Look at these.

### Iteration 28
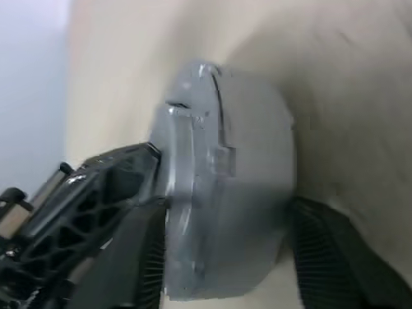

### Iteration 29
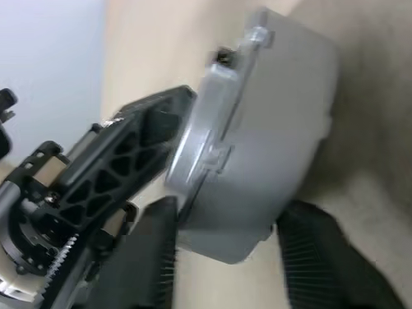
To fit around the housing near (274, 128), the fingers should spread 1.2 in.
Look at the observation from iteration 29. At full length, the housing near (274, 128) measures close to 2.7 in.
